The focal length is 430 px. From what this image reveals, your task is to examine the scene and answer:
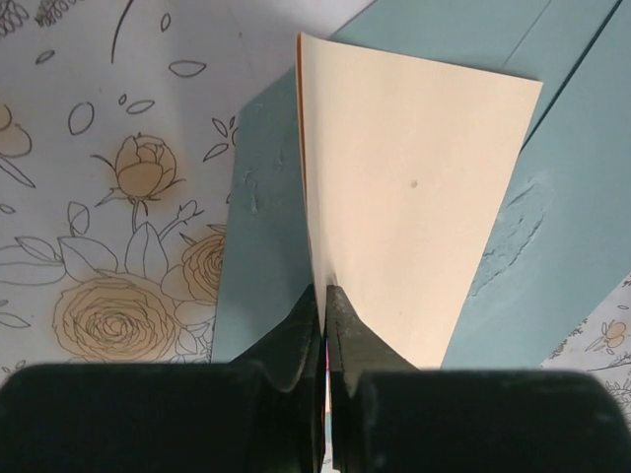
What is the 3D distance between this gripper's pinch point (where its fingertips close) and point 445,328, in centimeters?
5.6

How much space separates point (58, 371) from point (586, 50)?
0.154 metres

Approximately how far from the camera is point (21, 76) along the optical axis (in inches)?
4.16

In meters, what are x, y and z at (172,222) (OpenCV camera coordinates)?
(-0.043, -0.004, 0.130)

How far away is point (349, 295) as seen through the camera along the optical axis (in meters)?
0.153

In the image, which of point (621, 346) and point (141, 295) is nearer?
point (141, 295)

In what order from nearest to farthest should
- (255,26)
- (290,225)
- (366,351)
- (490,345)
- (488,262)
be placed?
(366,351) < (255,26) < (290,225) < (488,262) < (490,345)

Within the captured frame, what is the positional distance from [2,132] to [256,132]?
0.064 metres

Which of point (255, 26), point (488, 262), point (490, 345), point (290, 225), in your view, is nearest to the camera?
point (255, 26)

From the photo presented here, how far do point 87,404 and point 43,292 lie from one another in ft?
0.398

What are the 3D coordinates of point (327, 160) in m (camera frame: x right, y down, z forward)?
(0.004, -0.023, 0.128)

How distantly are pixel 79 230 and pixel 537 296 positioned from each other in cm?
17.0

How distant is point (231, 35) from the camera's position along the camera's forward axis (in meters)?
0.109

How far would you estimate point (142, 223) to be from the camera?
128mm

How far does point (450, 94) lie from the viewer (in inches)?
4.90

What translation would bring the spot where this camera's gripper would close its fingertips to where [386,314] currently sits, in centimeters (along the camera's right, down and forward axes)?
(2.4, 1.0, 1.2)

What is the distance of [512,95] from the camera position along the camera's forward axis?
128 mm

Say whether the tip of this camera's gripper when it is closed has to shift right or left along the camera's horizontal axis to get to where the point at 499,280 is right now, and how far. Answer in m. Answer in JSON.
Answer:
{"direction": "right", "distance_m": 0.069}

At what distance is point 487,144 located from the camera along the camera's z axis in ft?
0.441

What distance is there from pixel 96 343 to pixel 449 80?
0.465 ft

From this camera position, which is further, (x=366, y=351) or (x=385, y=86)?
(x=385, y=86)

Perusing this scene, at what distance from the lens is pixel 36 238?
125 mm

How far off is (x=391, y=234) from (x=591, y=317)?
0.367ft

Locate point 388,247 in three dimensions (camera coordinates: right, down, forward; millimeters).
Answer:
(26, 4, 147)

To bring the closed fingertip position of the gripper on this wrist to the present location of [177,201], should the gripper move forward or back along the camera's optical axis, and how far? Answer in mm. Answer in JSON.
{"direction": "back", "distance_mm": 22}

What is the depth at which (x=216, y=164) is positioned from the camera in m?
0.124

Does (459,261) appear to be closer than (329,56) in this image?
No
